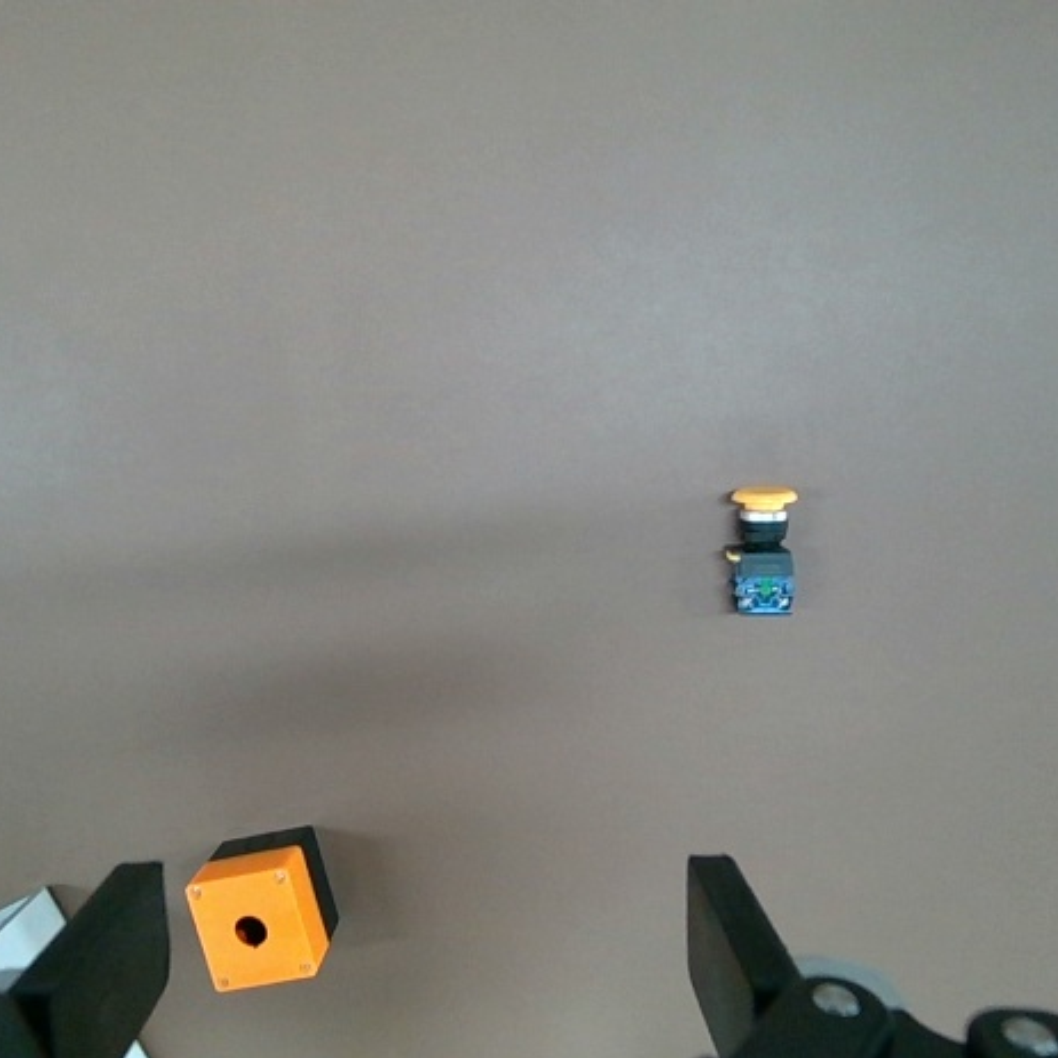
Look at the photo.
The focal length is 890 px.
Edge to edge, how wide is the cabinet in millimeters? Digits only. 92
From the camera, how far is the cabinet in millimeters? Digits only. 575
